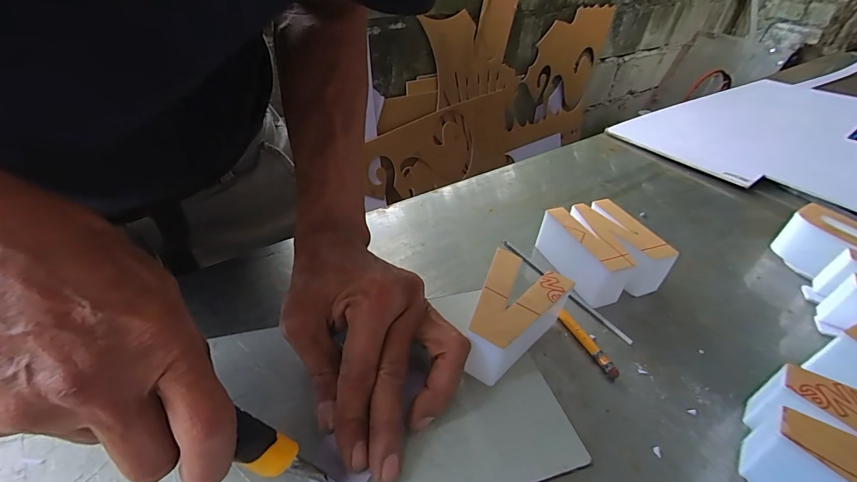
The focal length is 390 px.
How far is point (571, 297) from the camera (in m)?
0.323
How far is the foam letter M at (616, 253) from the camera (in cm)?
33.5
